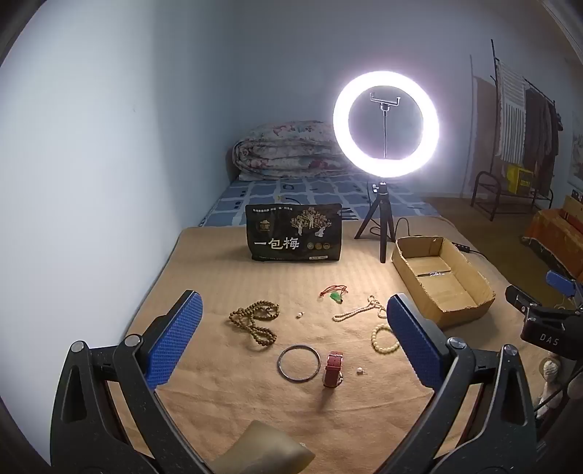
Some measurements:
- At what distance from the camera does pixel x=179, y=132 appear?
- 64.3 centimetres
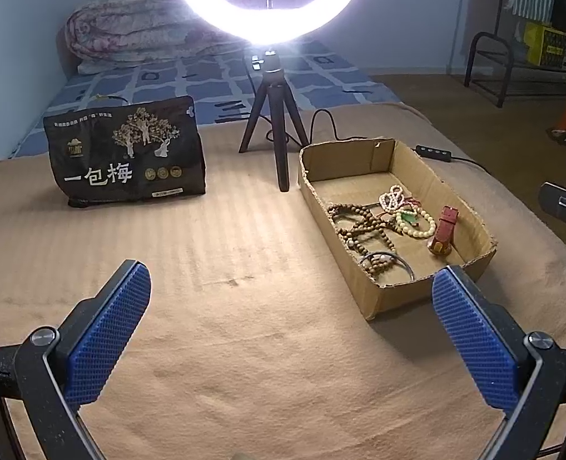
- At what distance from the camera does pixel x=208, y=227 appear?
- 44.8 centimetres
